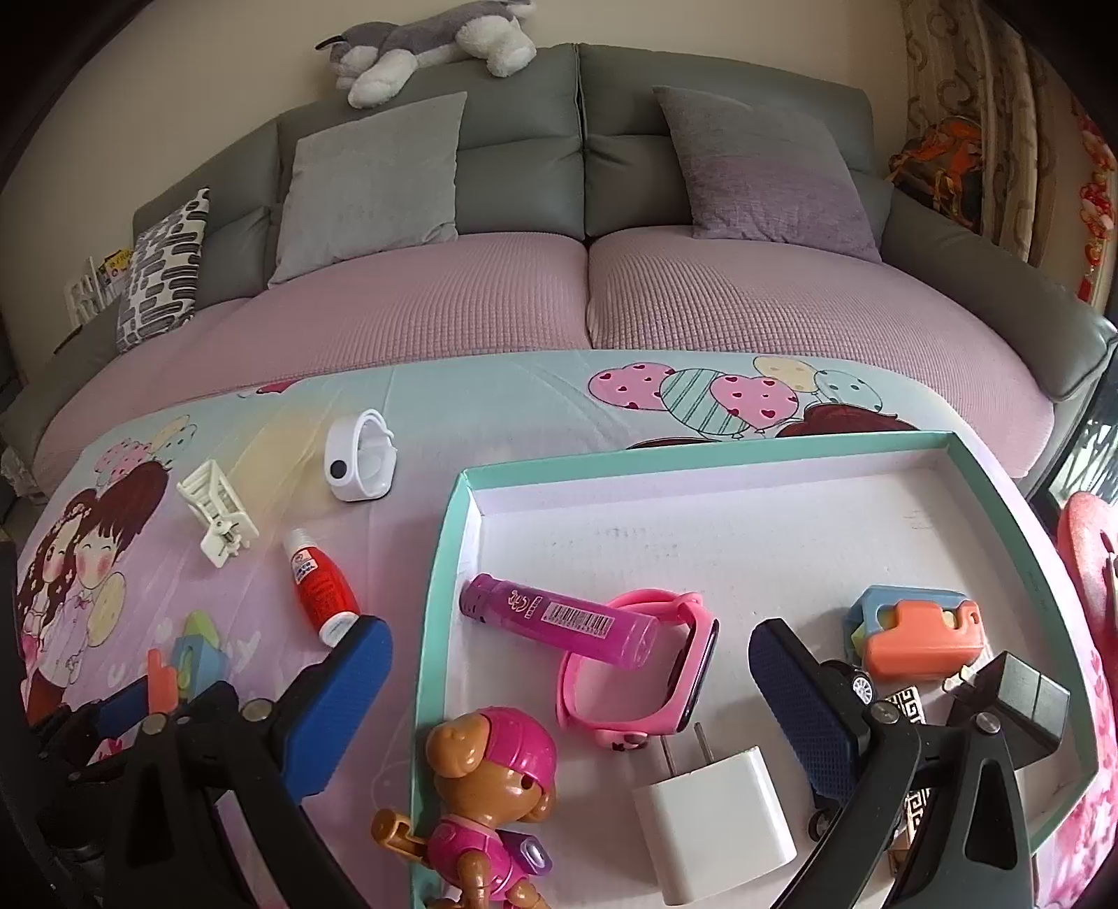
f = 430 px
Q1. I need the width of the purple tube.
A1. 0.7 inches

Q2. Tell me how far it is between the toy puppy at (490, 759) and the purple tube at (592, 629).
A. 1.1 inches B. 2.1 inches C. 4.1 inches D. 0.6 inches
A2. B

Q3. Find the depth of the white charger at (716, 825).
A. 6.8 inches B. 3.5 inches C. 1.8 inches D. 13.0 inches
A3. B

